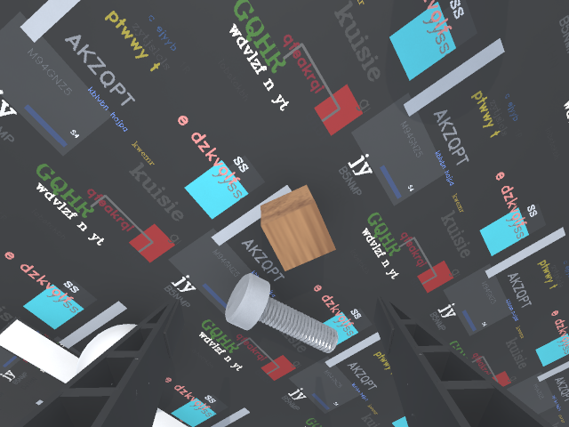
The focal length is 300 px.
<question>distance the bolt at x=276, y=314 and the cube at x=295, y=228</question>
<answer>Approx. 7.7cm.</answer>
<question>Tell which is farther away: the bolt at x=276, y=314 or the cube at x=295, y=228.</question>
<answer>The bolt.</answer>
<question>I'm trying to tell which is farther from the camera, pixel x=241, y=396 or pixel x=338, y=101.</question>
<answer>Pixel x=241, y=396.</answer>
